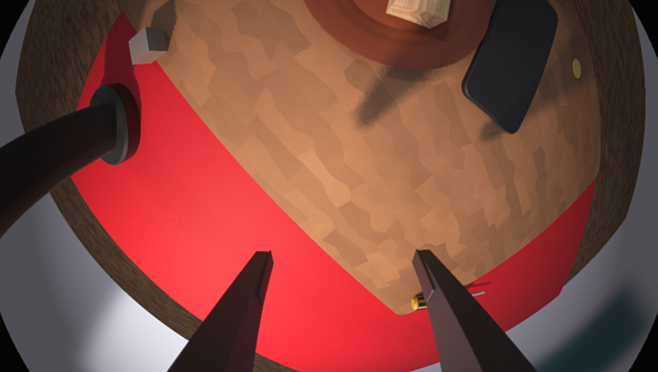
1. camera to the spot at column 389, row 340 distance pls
The depth is 328mm.
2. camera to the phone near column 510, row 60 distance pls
The depth is 114mm.
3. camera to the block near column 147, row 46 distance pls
The depth is 104mm.
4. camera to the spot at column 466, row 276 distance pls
The depth is 238mm.
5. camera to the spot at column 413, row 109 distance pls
The depth is 150mm.
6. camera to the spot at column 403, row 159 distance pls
The depth is 169mm.
